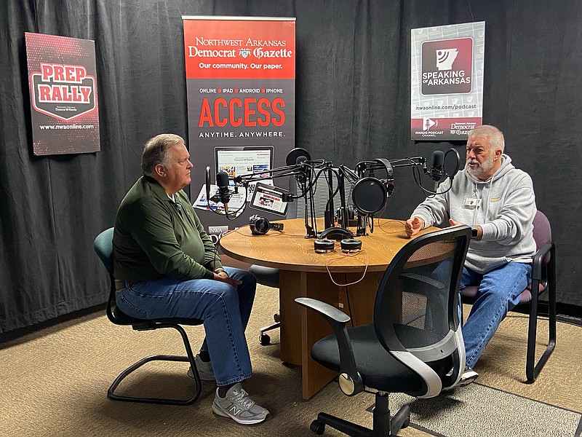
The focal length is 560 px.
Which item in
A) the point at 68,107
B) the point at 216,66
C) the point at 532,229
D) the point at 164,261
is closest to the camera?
the point at 164,261

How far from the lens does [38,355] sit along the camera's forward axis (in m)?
3.17

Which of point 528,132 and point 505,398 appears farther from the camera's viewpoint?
point 528,132

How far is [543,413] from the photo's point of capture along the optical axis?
8.04 ft

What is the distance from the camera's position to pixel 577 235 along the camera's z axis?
363cm

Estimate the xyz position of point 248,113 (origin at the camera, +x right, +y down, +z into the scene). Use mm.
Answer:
(-329, -813, 4305)

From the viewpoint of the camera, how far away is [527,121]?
146 inches

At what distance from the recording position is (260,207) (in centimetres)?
439

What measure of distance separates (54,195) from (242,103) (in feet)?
5.05

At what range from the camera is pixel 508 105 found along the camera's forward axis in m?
3.77

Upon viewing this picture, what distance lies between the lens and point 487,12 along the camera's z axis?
379 cm

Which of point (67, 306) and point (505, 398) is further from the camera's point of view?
point (67, 306)

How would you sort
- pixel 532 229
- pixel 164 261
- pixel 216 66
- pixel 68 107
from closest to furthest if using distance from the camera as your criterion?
pixel 164 261, pixel 532 229, pixel 68 107, pixel 216 66

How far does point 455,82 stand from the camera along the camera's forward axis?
391 centimetres

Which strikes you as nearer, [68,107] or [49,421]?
[49,421]

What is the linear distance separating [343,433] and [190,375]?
913mm

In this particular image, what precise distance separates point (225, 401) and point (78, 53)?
244cm

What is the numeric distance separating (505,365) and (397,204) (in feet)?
5.40

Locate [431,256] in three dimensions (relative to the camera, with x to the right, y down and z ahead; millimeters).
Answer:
(440, 118, 1751)

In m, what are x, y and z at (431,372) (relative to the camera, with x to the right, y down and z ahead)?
(0.44, 0.48, 1.75)

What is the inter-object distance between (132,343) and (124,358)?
0.72 ft

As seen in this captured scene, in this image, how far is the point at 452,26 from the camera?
3.89 meters

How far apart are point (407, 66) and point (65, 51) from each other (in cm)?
238
